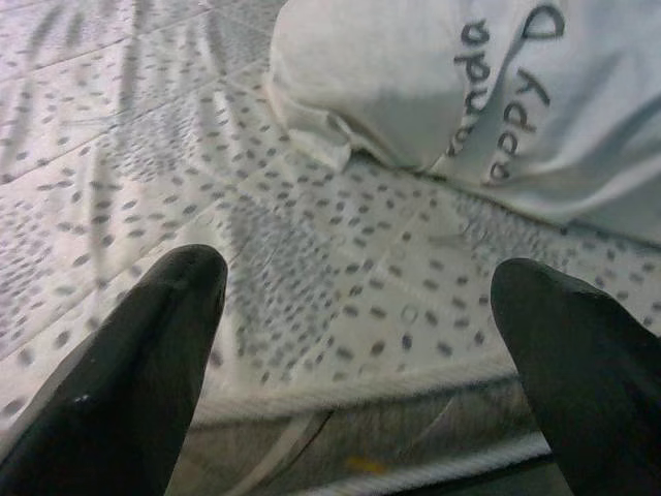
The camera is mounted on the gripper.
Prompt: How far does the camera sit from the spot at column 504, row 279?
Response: It's roughly 9.7 cm from the lens.

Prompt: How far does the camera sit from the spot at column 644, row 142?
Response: It's roughly 21.3 cm from the lens.

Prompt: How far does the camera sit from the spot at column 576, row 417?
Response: It's roughly 7.1 cm from the lens.

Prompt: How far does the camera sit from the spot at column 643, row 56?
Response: It's roughly 20.3 cm from the lens.

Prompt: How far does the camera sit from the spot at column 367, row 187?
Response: It's roughly 27.4 cm from the lens.

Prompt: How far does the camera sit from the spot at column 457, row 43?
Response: It's roughly 22.1 cm from the lens.

